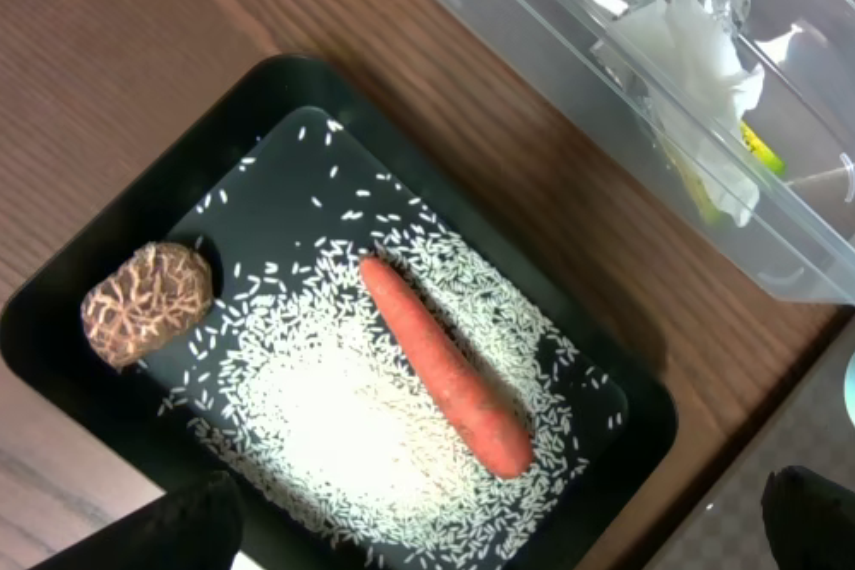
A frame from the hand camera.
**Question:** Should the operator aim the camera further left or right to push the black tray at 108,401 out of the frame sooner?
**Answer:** right

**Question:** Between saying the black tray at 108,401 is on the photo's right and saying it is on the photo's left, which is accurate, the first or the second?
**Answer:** the second

